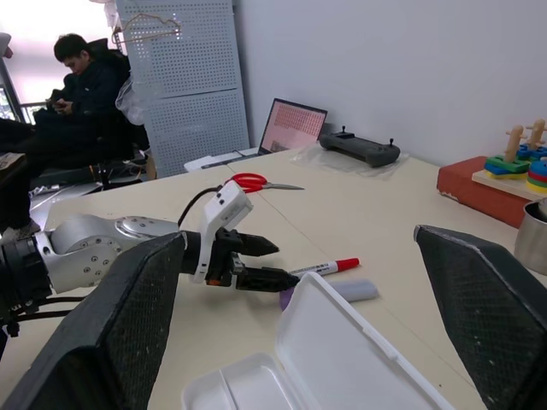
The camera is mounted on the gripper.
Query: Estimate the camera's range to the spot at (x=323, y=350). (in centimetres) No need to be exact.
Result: 27 centimetres
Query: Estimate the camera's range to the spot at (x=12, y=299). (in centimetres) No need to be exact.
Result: 28 centimetres
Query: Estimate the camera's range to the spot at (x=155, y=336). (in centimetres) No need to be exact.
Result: 8 centimetres
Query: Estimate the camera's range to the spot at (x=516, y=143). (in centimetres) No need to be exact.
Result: 52 centimetres
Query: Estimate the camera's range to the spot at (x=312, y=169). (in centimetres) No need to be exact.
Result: 81 centimetres
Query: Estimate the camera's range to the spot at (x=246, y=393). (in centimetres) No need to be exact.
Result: 30 centimetres
